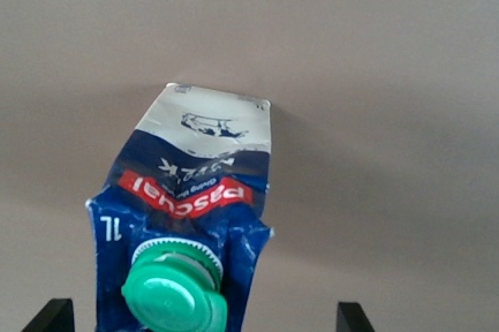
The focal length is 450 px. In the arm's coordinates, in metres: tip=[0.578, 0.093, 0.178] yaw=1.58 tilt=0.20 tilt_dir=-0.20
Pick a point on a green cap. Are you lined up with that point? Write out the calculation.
Green cap: at (171, 293)
Where the gripper would land: (209, 312)
Gap right in the picture ≈ -0.010 m
Gap up in the picture ≈ 0.021 m
Picture right, in the arm's axes = (cos(yaw), sin(yaw)) = (cos(1.58), sin(1.58)) = (-0.009, 1.000)
Picture up, in the arm's axes = (-sin(yaw), cos(yaw)) = (-1.000, -0.009)
Move = gap right × picture right + gap up × picture up = -0.010 × (-0.009, 1.000) + 0.021 × (-1.000, -0.009) = (-0.021, -0.010) m
Target = tip + move = (0.578, 0.093) + (-0.021, -0.010) = (0.557, 0.083) m
Distance to move = √((-0.021)² + (-0.010)²) = 0.023 m
Lined up (within 0.02 m)? 0.023 ≥ 0.02, so no
